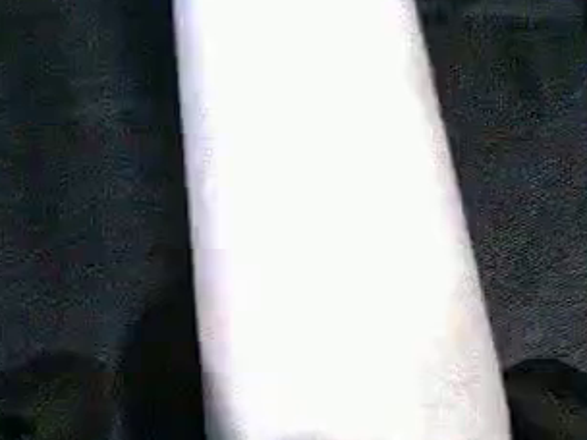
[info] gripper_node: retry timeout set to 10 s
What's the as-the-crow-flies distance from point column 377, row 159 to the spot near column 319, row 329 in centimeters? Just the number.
2.3

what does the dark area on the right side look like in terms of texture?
grainy and speckled

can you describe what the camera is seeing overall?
a long, bright object runs from the top of the view to the bottom, getting wider towards the bottom. it's so overexposed that most of its detail is lost. the area on both sides is dark, with some blackish shapes in the lower corners.

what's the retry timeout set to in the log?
10 s

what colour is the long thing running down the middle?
white, or very close to it

